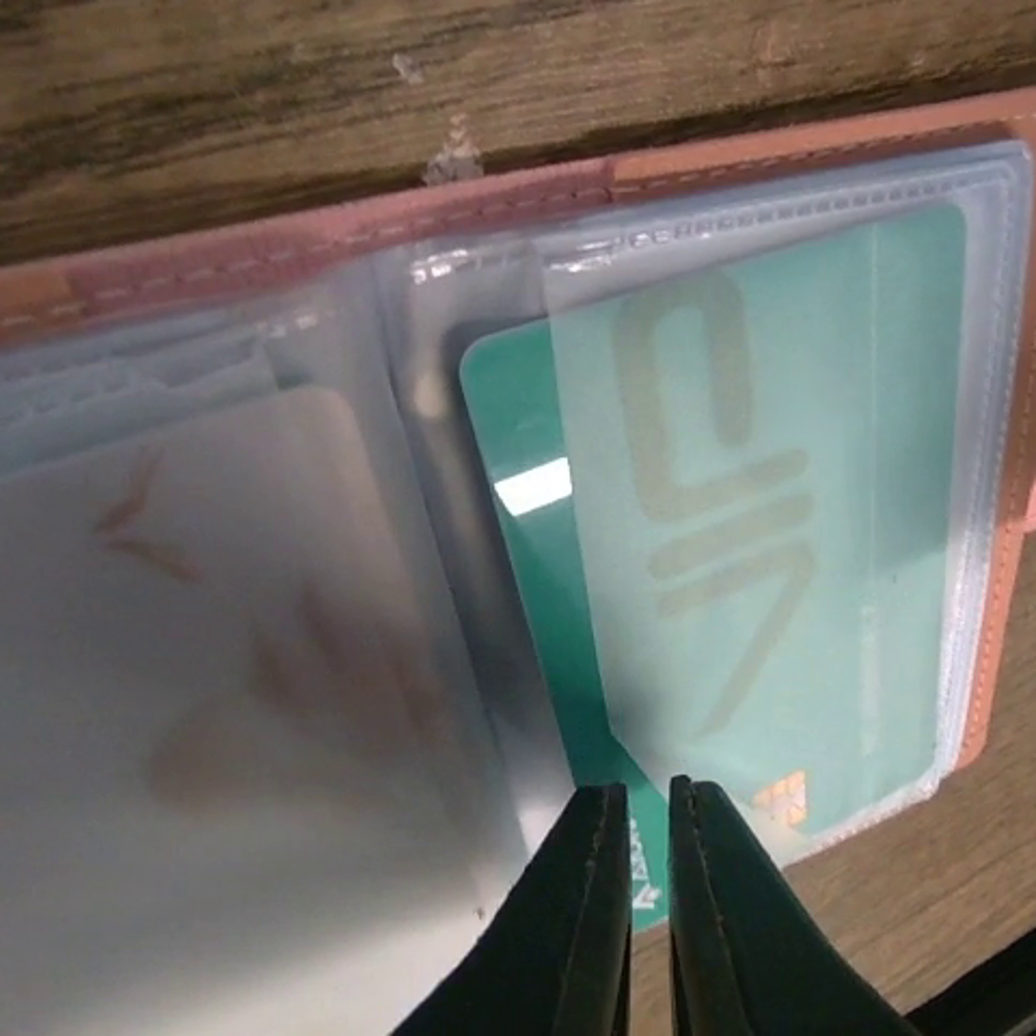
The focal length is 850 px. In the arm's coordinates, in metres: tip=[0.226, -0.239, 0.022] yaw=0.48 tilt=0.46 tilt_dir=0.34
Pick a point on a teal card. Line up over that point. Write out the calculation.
Teal card: pixel (715, 447)
Going straight down, the gripper lands at: (622, 788)
Offset right in the picture: about 0.012 m
Offset up in the picture: about 0.042 m
Picture right, in the arm's axes = (cos(yaw), sin(yaw)) = (cos(0.48), sin(0.48)) = (0.887, 0.462)
Picture up, in the arm's axes = (-sin(yaw), cos(yaw)) = (-0.462, 0.887)
Move = offset right * picture right + offset up * picture up = 0.012 * (0.887, 0.462) + 0.042 * (-0.462, 0.887) = (-0.009, 0.043) m
Goal = tip + move = (0.226, -0.239) + (-0.009, 0.043) = (0.217, -0.196) m
Distance to move = sqrt((-0.009)^2 + 0.043^2) = 0.044 m
Lined up before moving (within 0.02 m)? 0.044 >= 0.02, so no
